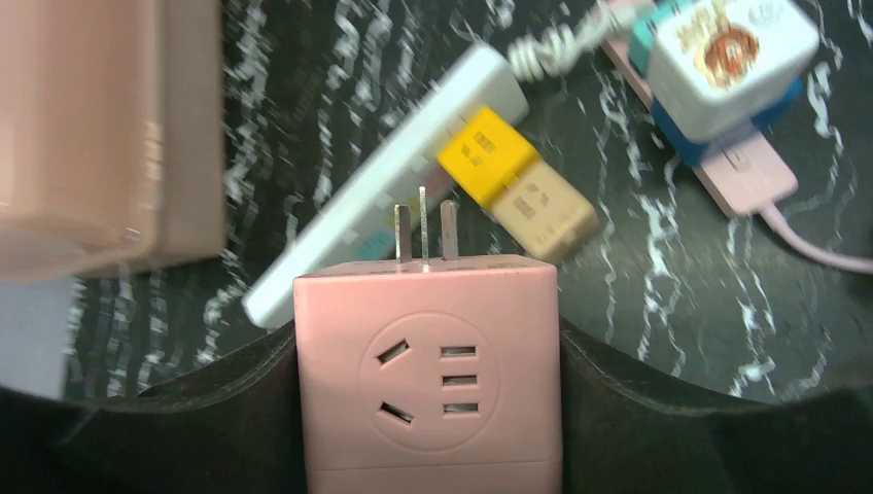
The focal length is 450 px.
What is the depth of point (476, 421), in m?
0.095
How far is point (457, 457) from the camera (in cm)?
9.5
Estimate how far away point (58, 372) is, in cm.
51.9
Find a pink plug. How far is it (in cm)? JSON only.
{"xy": [428, 333], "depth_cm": 9.5}
